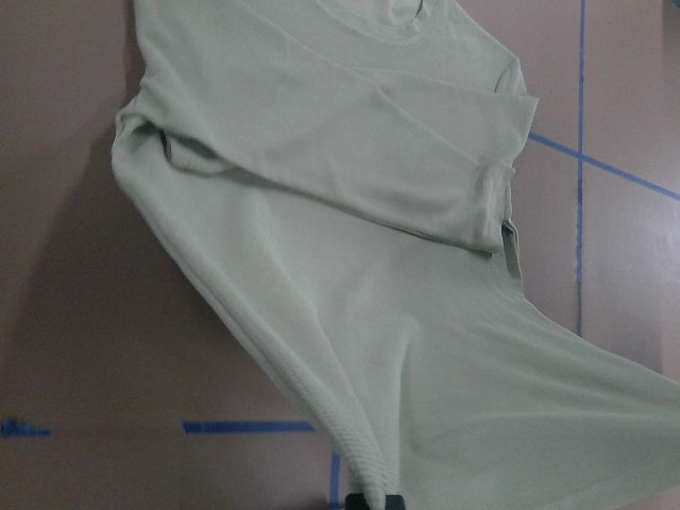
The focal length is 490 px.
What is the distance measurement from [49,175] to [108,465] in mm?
239

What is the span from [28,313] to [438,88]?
1.536 feet

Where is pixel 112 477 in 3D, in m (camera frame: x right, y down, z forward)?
(-0.181, 0.174, 0.391)

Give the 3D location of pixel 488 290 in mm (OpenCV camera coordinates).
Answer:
(168, 37, 561)

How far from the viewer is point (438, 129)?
0.564 meters

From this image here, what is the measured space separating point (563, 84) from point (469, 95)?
10.02 inches

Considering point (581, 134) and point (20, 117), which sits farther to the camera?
point (581, 134)

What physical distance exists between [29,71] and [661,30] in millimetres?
1030

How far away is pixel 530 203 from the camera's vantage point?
672 mm

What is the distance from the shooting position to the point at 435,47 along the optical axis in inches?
22.90

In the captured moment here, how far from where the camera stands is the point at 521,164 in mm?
654

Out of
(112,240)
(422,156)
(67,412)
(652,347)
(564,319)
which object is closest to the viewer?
(67,412)

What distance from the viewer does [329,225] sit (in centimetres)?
47.8

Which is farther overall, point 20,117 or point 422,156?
point 422,156

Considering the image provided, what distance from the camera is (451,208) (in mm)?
545

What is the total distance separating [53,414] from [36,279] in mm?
106

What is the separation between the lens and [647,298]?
0.780 metres

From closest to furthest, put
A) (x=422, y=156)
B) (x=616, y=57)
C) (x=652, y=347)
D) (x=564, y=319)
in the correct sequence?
(x=422, y=156) → (x=564, y=319) → (x=652, y=347) → (x=616, y=57)

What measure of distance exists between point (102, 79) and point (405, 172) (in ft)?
0.980

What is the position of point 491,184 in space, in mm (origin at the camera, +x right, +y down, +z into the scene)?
(175, -85, 572)

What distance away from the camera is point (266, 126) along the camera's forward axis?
1.466 ft

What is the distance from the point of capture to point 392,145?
20.59 inches

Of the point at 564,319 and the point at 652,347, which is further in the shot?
the point at 652,347
